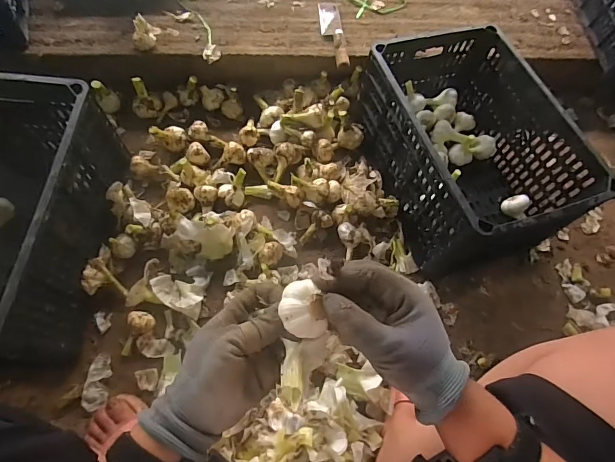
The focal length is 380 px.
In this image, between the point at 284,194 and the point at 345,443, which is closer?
the point at 345,443

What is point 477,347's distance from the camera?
0.76 meters

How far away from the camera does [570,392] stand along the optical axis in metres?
0.34

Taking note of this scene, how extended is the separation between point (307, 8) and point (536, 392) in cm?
96.3

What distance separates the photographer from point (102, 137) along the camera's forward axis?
725 mm

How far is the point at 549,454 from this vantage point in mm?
285

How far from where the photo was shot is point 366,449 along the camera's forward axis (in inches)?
25.23

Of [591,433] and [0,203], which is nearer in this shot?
[591,433]

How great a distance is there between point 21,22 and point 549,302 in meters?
1.33

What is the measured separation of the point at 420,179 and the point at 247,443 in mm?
555

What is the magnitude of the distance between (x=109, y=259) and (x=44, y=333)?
0.605ft

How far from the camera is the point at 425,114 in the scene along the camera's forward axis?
2.924 ft

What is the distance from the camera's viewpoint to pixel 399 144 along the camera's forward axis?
0.76 m

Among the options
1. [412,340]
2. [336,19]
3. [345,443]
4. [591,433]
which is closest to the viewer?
[412,340]

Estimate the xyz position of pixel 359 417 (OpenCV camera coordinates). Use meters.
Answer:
(0.089, 0.318, 0.664)

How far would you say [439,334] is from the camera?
0.30 metres

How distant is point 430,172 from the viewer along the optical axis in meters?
0.68

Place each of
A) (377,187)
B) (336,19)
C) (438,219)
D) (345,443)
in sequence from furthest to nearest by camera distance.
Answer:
(336,19)
(377,187)
(438,219)
(345,443)

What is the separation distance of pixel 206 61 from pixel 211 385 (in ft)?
2.59

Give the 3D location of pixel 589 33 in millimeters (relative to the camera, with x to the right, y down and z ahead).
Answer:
(745, -524, 1005)

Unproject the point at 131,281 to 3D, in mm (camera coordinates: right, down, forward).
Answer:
(-355, 100, 768)

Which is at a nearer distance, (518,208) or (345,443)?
(345,443)

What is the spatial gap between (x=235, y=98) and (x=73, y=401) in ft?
2.31
